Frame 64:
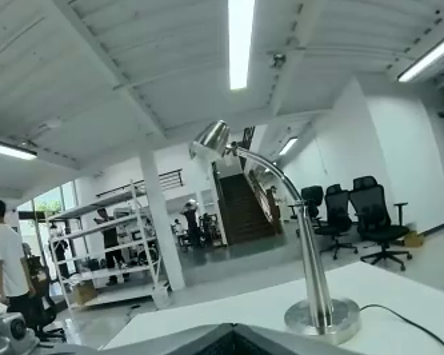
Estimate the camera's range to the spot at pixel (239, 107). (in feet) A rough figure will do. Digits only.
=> 12
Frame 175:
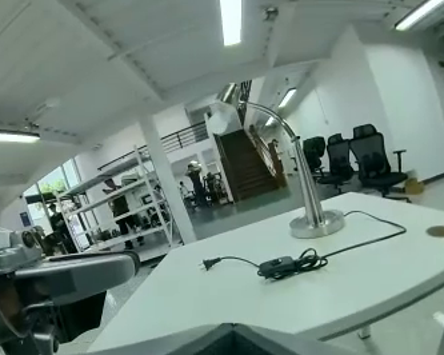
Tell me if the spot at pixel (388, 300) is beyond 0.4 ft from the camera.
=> Yes.
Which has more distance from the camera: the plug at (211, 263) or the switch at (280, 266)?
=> plug
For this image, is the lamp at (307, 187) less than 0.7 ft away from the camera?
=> No.
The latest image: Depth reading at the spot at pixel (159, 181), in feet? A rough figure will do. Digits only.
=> 12
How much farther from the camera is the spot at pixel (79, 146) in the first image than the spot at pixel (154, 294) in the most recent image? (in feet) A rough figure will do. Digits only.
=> 9
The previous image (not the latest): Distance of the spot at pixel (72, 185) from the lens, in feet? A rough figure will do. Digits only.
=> 15
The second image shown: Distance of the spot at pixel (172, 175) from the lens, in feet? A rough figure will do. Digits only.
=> 12
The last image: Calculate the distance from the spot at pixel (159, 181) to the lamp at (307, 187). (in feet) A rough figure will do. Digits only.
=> 12
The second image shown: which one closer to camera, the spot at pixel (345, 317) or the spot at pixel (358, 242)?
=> spot at pixel (345, 317)
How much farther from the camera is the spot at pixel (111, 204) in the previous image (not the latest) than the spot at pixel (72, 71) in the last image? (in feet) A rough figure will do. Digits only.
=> 5
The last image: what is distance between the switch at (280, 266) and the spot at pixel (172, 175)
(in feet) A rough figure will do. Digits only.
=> 12
